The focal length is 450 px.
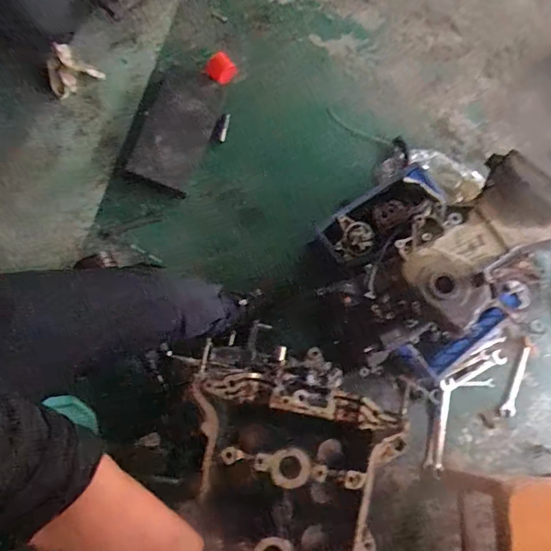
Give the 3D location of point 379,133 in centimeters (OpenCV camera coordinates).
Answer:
(28.7, -39.2, 124.3)

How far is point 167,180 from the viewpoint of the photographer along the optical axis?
1.16m

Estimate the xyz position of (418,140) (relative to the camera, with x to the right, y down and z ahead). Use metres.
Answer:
(0.406, -0.383, 1.278)

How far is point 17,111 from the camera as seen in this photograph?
961mm

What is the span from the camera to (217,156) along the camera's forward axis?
1.17m

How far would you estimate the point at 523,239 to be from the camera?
947mm

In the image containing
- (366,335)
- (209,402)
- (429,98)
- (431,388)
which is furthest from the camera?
(429,98)

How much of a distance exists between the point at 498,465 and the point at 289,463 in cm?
81.2

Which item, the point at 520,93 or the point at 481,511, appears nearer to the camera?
the point at 481,511

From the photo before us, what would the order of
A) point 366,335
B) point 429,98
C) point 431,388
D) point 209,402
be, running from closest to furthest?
point 209,402
point 366,335
point 431,388
point 429,98

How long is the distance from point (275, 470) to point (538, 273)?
75.3 centimetres

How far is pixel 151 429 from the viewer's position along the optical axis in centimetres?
47.6

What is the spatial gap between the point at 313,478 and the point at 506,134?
4.113ft

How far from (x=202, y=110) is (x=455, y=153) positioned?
2.259ft

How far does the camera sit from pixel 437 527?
3.281ft

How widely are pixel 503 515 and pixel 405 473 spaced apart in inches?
8.84

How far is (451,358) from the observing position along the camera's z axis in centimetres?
107.7

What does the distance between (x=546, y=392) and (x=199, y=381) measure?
1.00 meters

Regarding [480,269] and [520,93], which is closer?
[480,269]

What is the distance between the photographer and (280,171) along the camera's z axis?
1251 mm

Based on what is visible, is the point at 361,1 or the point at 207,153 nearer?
the point at 207,153

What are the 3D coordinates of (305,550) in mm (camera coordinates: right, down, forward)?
(31, 284, 464)

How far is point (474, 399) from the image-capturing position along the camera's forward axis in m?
1.09
